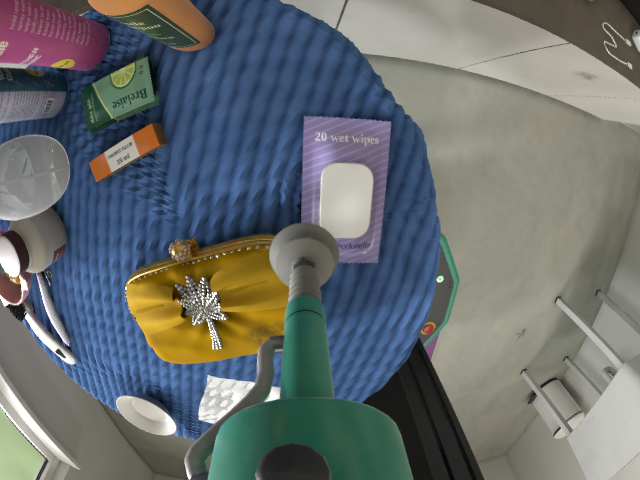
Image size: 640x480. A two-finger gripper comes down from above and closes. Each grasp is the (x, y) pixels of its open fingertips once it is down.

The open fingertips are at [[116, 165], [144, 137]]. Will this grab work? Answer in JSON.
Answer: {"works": false, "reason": "too_narrow"}

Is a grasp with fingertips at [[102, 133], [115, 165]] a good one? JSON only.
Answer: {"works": false, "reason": "finger_hits_object"}

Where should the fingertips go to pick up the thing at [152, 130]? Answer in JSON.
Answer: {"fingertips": [[122, 131], [137, 172]]}

